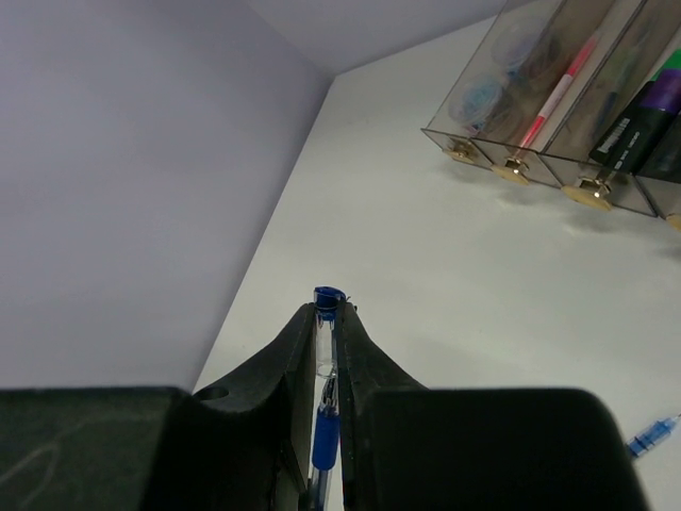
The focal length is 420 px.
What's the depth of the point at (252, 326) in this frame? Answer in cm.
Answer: Estimated at 69.3 cm.
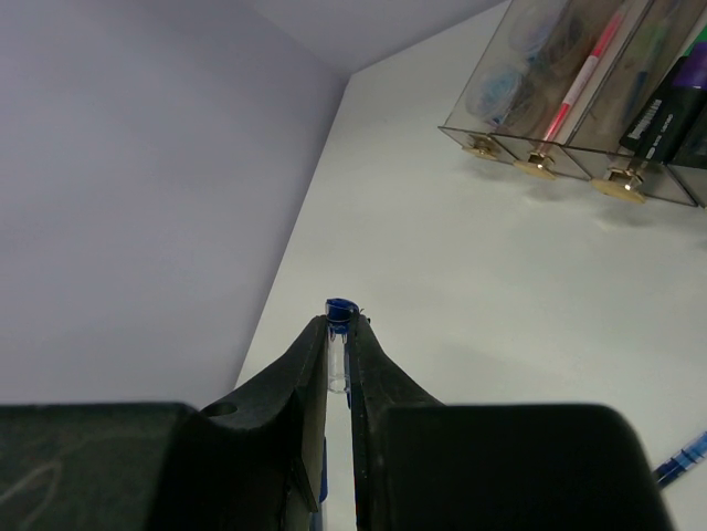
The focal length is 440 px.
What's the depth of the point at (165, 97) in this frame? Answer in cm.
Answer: Estimated at 69.5 cm.
